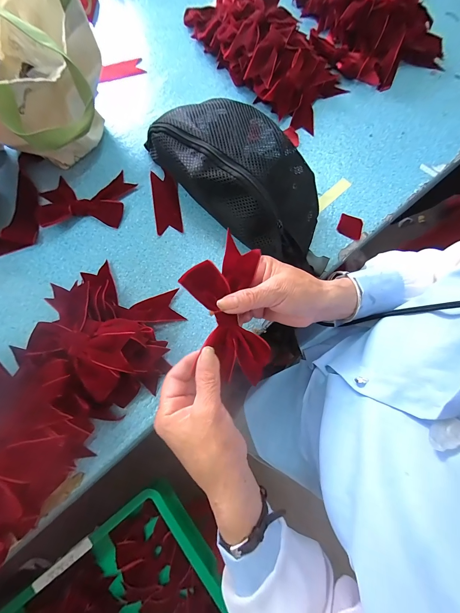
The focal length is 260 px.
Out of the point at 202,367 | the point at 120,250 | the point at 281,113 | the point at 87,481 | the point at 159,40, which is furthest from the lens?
the point at 159,40

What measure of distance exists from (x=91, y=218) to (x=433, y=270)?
45.9 centimetres

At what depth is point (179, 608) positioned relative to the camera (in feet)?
1.543

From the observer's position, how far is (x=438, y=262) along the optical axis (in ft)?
1.022

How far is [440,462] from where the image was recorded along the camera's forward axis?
0.179 meters

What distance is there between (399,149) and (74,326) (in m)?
0.530

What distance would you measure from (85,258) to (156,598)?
0.593m

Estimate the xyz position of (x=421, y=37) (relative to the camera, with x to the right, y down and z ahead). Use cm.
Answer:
(32.0, -45.0, 44.3)

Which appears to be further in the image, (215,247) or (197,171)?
(215,247)

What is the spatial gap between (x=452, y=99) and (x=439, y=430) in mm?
548

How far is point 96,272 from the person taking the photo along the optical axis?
372 millimetres

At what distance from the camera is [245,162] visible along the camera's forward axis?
314 mm

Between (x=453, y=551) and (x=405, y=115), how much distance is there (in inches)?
21.79

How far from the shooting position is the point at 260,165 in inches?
12.30

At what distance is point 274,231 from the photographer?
0.335 metres

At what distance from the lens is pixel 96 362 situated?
0.901ft

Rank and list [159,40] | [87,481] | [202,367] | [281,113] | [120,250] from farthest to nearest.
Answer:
[159,40] → [281,113] → [120,250] → [87,481] → [202,367]

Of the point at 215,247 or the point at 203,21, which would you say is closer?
the point at 215,247

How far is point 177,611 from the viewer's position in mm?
468

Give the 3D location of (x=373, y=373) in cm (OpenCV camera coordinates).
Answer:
(13.6, 6.4, 25.0)

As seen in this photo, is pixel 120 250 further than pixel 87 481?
Yes

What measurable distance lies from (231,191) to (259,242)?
0.233 feet

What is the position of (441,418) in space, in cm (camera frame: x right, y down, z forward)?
(14.7, 7.7, 18.4)
